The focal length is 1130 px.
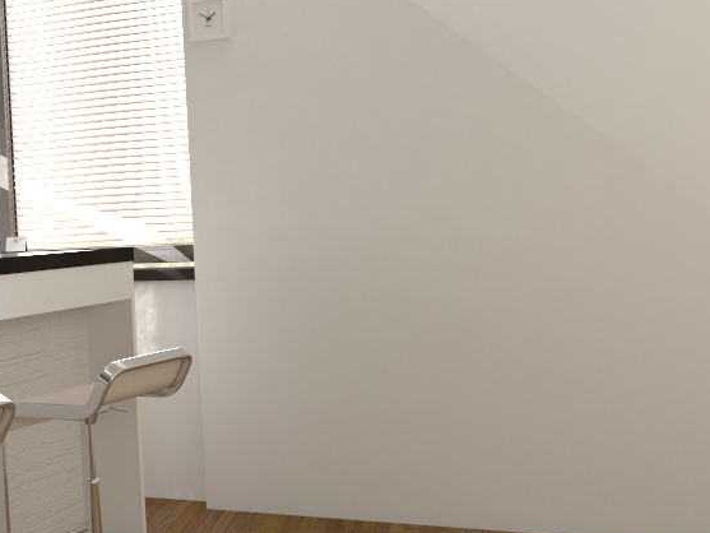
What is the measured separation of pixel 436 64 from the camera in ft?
14.2

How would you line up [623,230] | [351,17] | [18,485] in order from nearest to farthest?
[18,485] → [623,230] → [351,17]

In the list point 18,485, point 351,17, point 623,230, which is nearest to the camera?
point 18,485

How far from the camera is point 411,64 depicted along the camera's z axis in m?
4.36

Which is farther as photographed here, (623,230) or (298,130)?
(298,130)

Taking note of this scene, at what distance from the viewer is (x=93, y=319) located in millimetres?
4281

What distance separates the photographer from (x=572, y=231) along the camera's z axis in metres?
4.20

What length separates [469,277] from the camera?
433cm

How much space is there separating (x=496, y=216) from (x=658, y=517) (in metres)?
1.21

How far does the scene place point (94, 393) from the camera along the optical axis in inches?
116

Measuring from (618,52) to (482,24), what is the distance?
1.65ft

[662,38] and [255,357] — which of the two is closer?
[662,38]

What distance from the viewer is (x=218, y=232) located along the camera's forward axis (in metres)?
4.68

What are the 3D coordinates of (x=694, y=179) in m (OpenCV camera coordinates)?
(1.16, -0.30, 4.05)

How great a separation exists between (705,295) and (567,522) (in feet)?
3.17

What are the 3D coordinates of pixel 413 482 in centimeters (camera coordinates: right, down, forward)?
(22, 84, 446)

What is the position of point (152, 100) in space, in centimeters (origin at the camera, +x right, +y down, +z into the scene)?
(-92, -76, 509)

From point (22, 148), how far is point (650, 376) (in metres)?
3.07

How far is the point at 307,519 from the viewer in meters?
4.57

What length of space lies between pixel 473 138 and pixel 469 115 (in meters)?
0.09

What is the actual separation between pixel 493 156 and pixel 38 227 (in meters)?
2.31

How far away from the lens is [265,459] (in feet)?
15.3
